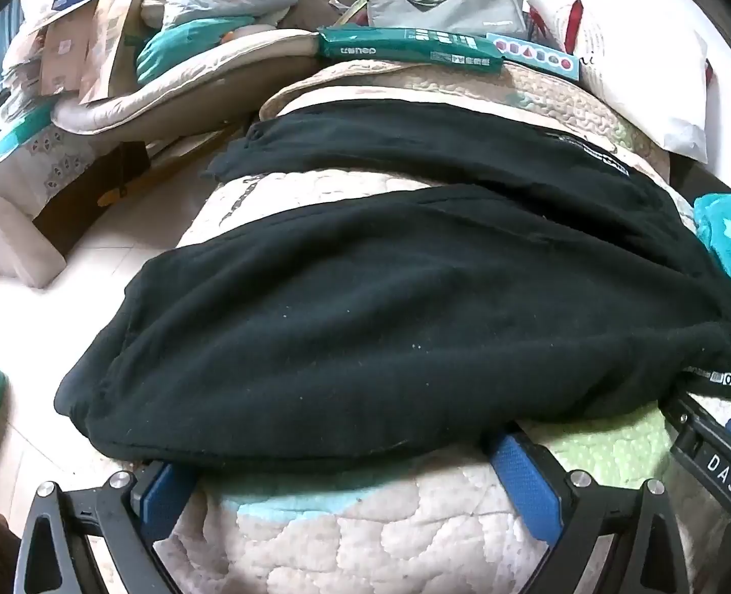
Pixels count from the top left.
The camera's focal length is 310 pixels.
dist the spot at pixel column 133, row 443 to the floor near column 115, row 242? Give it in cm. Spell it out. Ninety-six centimetres.
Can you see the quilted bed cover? Yes.
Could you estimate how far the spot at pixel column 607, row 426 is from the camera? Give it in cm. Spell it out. Ten centimetres.
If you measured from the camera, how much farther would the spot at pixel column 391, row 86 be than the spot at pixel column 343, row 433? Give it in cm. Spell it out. Thirty-seven centimetres.
